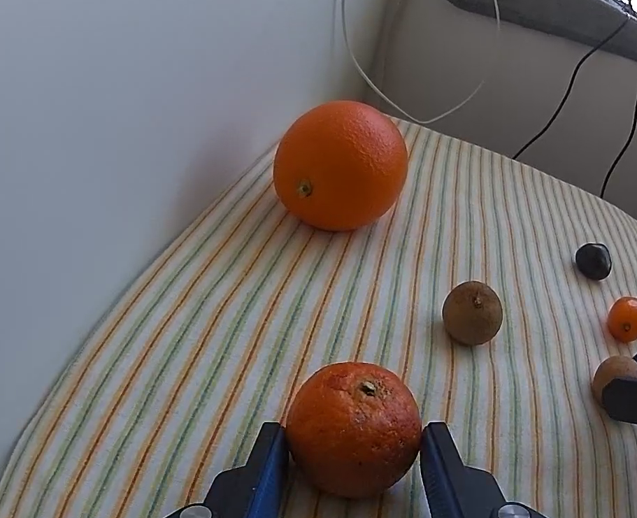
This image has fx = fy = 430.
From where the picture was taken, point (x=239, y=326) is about 0.158 m away.
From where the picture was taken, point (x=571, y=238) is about 0.261 m away.
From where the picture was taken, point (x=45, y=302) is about 0.120 m away.
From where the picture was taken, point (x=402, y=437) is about 0.098 m away.
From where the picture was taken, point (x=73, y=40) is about 0.095 m away.
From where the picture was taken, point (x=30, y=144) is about 0.096 m away.
